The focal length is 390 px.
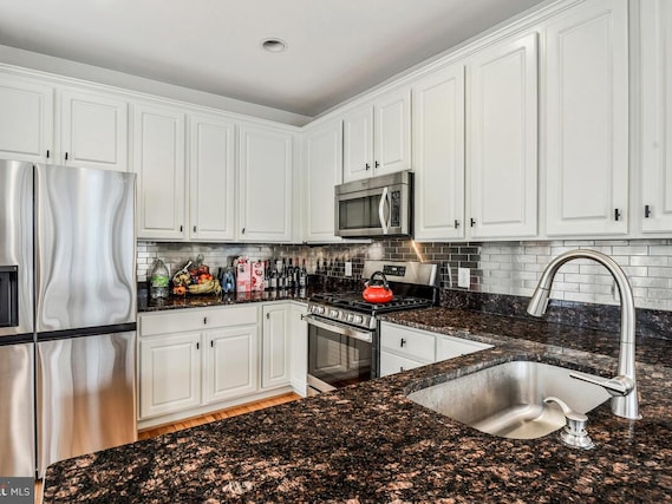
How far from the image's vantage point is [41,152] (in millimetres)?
2498

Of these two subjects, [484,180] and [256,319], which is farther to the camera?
[256,319]

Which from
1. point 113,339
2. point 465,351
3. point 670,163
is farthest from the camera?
point 113,339

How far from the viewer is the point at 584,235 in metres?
1.77

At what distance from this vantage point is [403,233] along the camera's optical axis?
2563 millimetres

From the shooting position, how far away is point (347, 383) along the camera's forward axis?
2548 millimetres

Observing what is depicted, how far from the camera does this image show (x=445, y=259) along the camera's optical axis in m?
2.68

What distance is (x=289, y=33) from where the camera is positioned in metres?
2.46

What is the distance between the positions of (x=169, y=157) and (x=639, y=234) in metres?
2.94

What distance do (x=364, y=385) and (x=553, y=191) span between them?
139cm

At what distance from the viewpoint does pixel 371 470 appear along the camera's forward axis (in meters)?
0.67

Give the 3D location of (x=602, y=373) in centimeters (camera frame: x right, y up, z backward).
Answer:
(85, -39, -127)

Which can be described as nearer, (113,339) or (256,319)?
(113,339)

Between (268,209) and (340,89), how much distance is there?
121 cm

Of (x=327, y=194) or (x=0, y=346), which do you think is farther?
(x=327, y=194)

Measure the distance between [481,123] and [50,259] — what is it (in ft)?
8.08

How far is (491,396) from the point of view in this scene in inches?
52.5

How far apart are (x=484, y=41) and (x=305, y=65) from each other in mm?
1305

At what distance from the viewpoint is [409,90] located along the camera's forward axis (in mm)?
2575

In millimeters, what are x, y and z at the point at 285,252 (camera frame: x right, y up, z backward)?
(-509, 0, -3929)

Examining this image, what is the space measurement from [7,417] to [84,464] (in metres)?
1.88

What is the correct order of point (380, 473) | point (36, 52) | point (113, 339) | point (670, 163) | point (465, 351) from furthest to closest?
point (36, 52) > point (113, 339) > point (465, 351) > point (670, 163) > point (380, 473)

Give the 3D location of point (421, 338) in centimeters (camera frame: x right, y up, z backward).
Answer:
(45, -46, -210)
